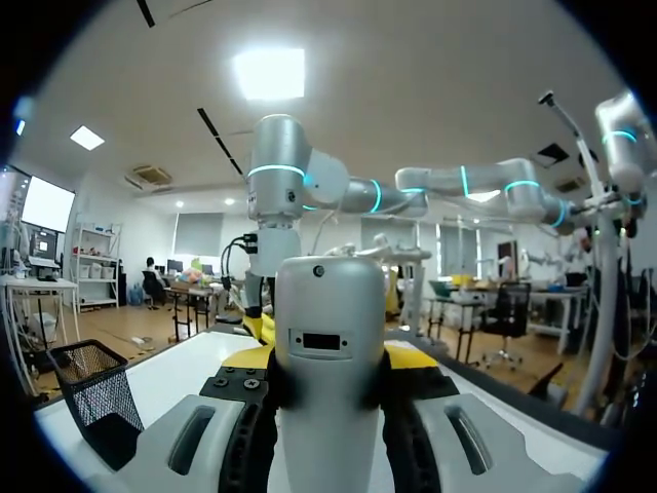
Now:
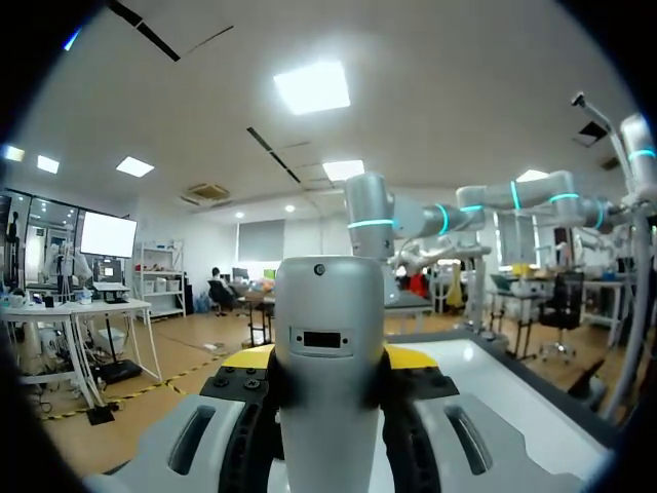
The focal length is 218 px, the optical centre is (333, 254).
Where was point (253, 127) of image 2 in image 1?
[203, 108]
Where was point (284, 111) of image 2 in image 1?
[237, 94]
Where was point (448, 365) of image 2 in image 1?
hidden
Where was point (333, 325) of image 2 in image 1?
moved
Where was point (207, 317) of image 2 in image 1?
[139, 310]
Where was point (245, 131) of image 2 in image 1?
[196, 112]
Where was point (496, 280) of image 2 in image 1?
[435, 287]
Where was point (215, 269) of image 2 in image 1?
[149, 259]
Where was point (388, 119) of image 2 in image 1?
[340, 116]
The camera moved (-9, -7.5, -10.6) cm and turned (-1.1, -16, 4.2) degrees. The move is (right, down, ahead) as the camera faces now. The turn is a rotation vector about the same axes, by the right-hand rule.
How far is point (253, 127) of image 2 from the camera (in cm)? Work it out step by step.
Match in image 1: (203, 108)
Lens distortion: too large to triangulate
Depth ≈ 209.0 cm
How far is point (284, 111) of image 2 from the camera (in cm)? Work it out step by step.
Match in image 1: (237, 94)
Lens distortion: too large to triangulate
Depth ≈ 188.9 cm
